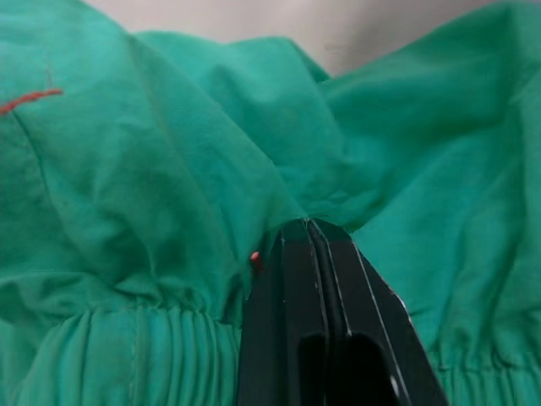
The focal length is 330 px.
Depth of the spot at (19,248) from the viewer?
Around 7.8 centimeters.
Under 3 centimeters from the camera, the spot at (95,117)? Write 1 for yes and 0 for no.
0
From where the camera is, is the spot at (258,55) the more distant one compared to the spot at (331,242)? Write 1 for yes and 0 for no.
1
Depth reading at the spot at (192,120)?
It's roughly 8.7 centimeters from the lens.
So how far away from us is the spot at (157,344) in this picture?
I'd estimate 7.1 centimeters.
